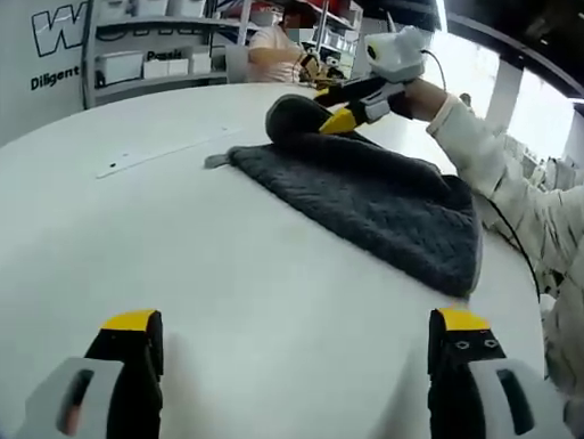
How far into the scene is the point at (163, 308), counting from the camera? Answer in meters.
0.141 m.

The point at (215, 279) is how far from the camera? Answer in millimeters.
170 mm.

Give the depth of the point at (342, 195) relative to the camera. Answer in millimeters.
267 mm.

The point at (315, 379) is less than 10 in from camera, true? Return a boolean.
True

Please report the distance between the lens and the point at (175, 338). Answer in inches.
5.0 in.

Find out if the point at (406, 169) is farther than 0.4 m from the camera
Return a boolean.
False

